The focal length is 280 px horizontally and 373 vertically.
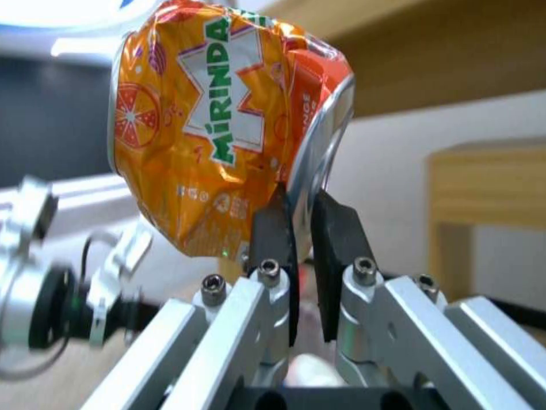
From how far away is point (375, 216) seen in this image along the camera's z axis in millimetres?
1274

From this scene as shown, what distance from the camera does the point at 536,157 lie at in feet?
1.22

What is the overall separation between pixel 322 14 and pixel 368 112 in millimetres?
416

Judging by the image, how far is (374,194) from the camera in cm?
126.8

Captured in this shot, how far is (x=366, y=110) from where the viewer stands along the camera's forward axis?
0.91 meters

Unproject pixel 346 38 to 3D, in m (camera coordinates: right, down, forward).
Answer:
(0.151, -0.257, 0.569)

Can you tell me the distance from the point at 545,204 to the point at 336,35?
400mm

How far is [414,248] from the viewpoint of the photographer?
117.3cm

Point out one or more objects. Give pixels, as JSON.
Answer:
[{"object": "can", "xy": [216, 130]}]

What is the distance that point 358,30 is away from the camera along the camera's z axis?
1.785 ft

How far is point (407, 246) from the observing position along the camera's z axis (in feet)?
3.91

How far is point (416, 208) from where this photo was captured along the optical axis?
1.15 metres

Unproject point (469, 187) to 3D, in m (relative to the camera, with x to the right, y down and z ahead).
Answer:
(0.311, -0.021, 0.431)
